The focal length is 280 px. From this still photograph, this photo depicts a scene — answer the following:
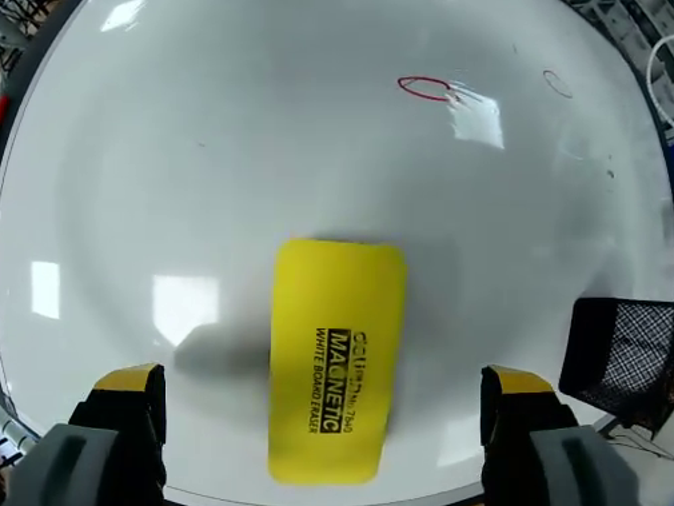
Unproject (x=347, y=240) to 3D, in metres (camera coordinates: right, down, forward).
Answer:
(0.005, -0.005, 0.129)

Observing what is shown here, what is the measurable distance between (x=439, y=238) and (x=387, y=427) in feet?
0.34

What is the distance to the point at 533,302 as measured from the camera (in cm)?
13.9

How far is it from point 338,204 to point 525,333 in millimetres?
134

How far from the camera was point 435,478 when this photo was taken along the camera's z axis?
0.418 feet

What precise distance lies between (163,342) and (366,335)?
0.10 m

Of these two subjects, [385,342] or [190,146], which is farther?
[190,146]

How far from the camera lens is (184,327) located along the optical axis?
0.12m

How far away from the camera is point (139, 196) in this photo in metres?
0.12

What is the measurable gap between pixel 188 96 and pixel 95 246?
0.326 ft

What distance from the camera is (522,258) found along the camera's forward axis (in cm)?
14.0

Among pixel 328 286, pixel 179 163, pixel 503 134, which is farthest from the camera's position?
pixel 503 134

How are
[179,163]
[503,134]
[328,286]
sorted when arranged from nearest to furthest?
[328,286] → [179,163] → [503,134]

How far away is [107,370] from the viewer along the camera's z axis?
0.360ft

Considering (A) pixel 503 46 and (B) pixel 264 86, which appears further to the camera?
(A) pixel 503 46

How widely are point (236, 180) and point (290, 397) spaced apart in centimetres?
9.8

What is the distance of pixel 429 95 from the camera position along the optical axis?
13.9 cm

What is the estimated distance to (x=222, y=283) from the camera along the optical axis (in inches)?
4.77

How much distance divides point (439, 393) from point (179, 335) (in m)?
0.14

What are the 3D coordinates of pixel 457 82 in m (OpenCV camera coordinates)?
(0.078, -0.107, 0.143)

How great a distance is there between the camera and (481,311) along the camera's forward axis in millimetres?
135

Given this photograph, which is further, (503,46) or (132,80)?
(503,46)

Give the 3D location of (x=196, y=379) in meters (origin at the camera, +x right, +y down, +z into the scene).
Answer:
(-0.069, 0.063, 0.117)
